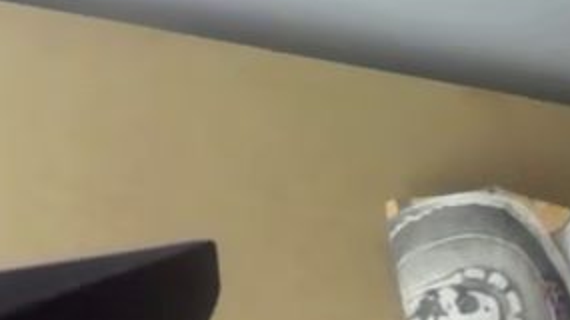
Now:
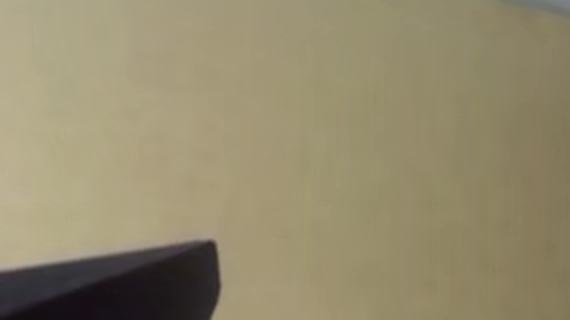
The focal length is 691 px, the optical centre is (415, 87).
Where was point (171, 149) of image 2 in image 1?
hidden
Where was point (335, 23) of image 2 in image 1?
[297, 129]
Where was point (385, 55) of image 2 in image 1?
[348, 162]
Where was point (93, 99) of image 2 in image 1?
[50, 235]
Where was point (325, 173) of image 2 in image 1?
[282, 304]
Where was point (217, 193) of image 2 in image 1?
out of view
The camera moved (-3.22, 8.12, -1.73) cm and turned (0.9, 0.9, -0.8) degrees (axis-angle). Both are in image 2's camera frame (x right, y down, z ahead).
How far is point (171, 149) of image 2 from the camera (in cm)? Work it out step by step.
In image 1: hidden, so can't triangulate
Depth by eye ≈ 36.2 cm
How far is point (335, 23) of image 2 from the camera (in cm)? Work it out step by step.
In image 1: (297, 129)
Lens distortion: small
Without the rotation = (297, 129) rotated by (-0.9, -0.9, 0.8) degrees = (285, 138)
Shift in y = 138 − 23 = 115 px
Pixels from centre = 138 − 87 = 51 px
Depth = (focal length × move down − pixels from centre × move ahead) ÷ shift = (691 × 8.12 − 51 × (-1.73)) ÷ 115 = (5610.92 − (-88.23)) ÷ 115 = 5699.15 ÷ 115 = 49.6 cm
